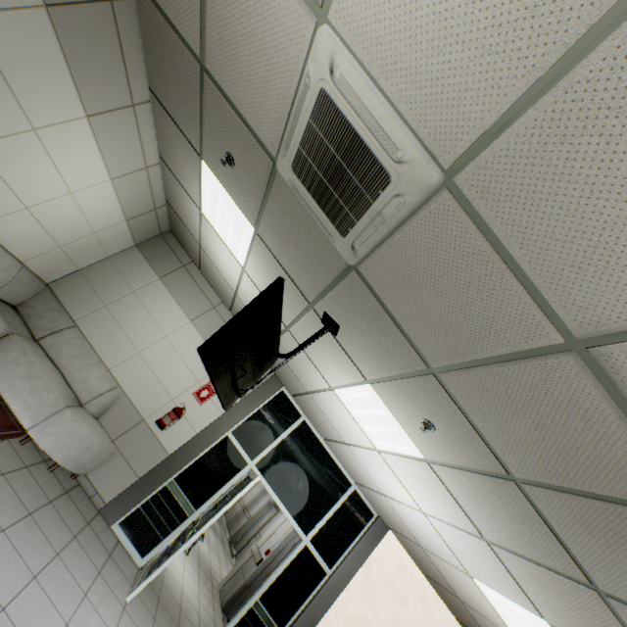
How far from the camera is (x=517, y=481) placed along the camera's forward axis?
2.35 m

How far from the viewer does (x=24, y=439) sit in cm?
391

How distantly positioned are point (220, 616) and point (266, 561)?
1.24m

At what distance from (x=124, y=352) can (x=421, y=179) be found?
545 cm

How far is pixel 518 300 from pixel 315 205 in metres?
1.42

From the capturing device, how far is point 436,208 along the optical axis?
1635 millimetres

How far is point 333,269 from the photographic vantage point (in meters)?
2.65

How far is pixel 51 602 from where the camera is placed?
9.02 ft

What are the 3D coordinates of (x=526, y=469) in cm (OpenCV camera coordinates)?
(149, 109, 219)

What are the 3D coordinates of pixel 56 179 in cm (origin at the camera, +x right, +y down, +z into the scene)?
(-303, -158, 370)

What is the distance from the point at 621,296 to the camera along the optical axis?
1241 millimetres

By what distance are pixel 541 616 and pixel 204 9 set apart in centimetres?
613

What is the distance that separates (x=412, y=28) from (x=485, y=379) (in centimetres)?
189

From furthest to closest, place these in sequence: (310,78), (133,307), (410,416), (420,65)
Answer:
(133,307), (410,416), (310,78), (420,65)

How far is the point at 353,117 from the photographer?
1.65 metres

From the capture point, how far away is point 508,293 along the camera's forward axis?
1588 millimetres

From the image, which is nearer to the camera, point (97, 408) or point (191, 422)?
point (97, 408)

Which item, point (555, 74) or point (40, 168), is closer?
point (555, 74)

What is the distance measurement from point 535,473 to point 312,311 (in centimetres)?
226

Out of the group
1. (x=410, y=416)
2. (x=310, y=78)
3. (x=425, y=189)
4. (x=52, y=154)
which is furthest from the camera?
(x=52, y=154)

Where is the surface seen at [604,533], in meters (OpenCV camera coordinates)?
(1.83, 1.38, 1.97)

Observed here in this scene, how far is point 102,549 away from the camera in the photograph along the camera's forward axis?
4020 mm

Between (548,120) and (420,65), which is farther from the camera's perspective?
(420,65)
